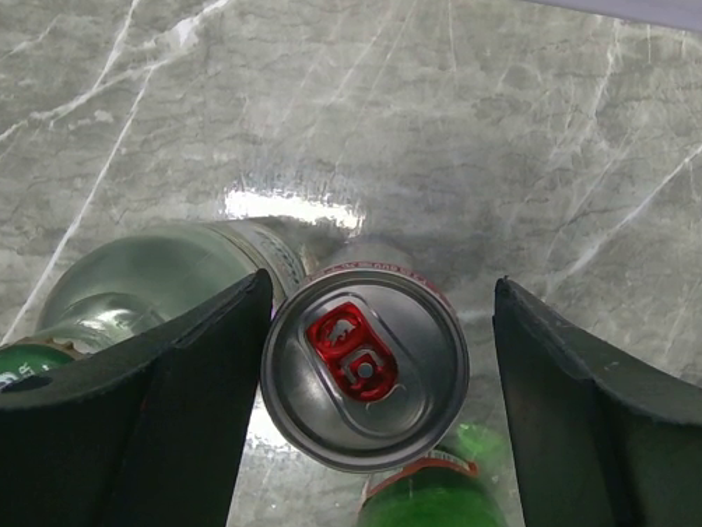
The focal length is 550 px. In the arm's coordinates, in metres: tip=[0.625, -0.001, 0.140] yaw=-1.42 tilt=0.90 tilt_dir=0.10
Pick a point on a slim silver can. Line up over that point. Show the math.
Slim silver can: at (364, 368)
Where the gripper would land: (382, 289)
Gap right in the picture ≈ -0.004 m
Gap up in the picture ≈ -0.019 m
Picture right, in the arm's axes = (cos(yaw), sin(yaw)) = (cos(-1.42), sin(-1.42)) = (0.150, -0.989)
Picture up, in the arm's axes = (-sin(yaw), cos(yaw)) = (0.989, 0.150)
Move = gap right × picture right + gap up × picture up = -0.004 × (0.150, -0.989) + (-0.019) × (0.989, 0.150) = (-0.019, 0.001) m
New position = tip + move = (0.625, -0.001) + (-0.019, 0.001) = (0.606, 0.000) m
Length of the move = √((-0.019)² + 0.001²) = 0.019 m
Lined up before moving (within 0.02 m)? 0.019 < 0.02, so yes
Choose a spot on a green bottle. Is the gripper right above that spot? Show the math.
Green bottle: at (435, 515)
Where the gripper would land: (382, 289)
Gap right in the picture ≈ 0.023 m
Gap up in the picture ≈ -0.093 m
Picture right, in the arm's axes = (cos(yaw), sin(yaw)) = (cos(-1.42), sin(-1.42)) = (0.150, -0.989)
Picture up, in the arm's axes = (-sin(yaw), cos(yaw)) = (0.989, 0.150)
Move = gap right × picture right + gap up × picture up = 0.023 × (0.150, -0.989) + (-0.093) × (0.989, 0.150) = (-0.089, -0.037) m
New position = tip + move = (0.625, -0.001) + (-0.089, -0.037) = (0.536, -0.038) m
Length of the move = √((-0.089)² + (-0.037)²) = 0.096 m
Lined up (within 0.02 m)? 0.096 ≥ 0.02, so no
